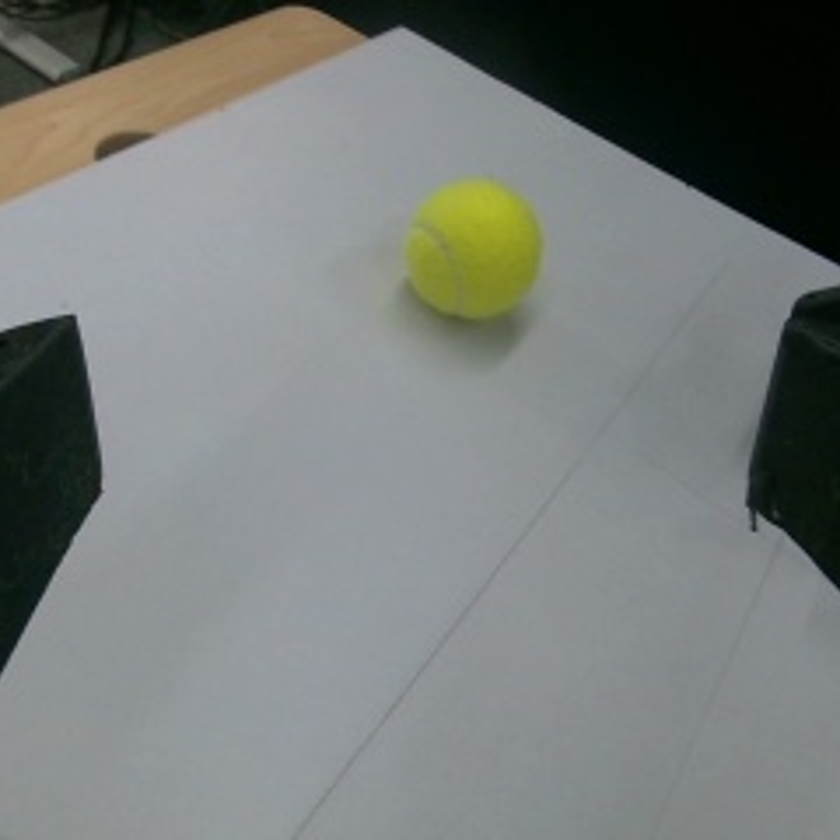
Question: Check whether the tennis ball measures more than 20 cm from side to side. Answer yes or no.
Answer: no

Question: Where along the depth axis is the tennis ball, counting from the camera? Tell me briefly.
Answer: About 34.5 cm from the camera.

